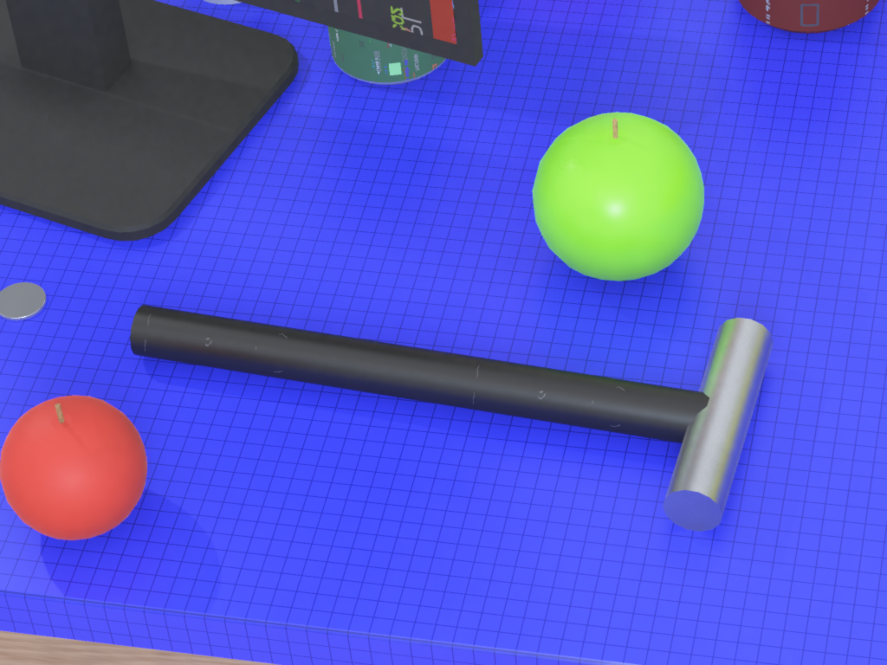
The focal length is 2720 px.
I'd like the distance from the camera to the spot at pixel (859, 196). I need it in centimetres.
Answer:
135 cm.
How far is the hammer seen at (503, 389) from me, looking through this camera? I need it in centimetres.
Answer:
125 cm.
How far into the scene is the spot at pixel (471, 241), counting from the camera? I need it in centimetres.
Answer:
135 cm.
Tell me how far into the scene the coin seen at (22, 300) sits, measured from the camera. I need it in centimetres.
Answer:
134 cm.
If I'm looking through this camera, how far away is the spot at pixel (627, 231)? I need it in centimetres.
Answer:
127 cm.
